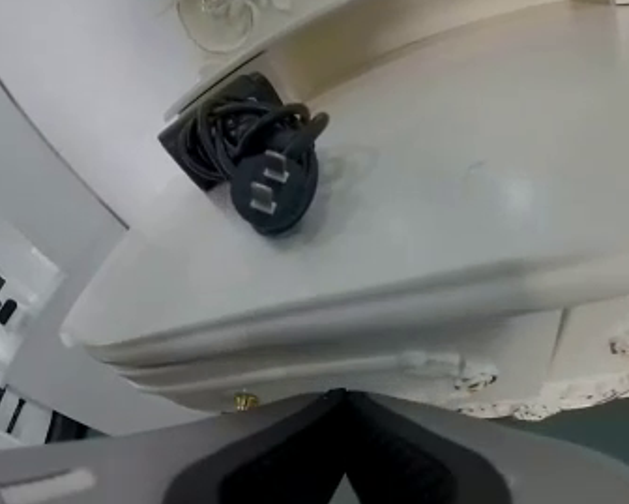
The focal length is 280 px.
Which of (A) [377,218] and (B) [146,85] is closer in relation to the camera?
(A) [377,218]

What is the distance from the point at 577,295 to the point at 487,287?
26 millimetres

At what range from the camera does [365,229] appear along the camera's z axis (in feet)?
0.339

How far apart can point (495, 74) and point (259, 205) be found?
16.8 cm

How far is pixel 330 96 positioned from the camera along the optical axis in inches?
11.69

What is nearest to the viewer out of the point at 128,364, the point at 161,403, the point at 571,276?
the point at 571,276

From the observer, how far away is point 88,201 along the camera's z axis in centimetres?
77.3

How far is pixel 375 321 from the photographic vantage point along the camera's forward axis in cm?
8.8

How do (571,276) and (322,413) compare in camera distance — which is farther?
(322,413)

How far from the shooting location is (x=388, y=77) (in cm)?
23.8

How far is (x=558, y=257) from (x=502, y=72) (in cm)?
15.1

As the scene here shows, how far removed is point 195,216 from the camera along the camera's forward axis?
239 mm

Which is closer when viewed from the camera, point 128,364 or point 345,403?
point 345,403

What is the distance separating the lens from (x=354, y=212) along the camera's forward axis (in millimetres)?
114

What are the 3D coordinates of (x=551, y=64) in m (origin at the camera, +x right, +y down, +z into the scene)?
(0.139, -0.115, 0.117)

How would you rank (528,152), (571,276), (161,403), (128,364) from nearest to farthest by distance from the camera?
1. (571,276)
2. (528,152)
3. (128,364)
4. (161,403)

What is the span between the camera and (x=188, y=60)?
433 mm

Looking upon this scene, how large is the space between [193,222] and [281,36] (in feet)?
0.717

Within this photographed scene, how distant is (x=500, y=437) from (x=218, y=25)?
0.530 meters

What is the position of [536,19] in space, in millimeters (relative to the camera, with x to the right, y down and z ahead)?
(221, -244, 189)

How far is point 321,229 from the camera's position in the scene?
0.119 meters

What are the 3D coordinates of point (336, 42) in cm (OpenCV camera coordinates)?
(2.2, -26.8, 31.2)

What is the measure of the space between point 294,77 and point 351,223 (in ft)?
0.974
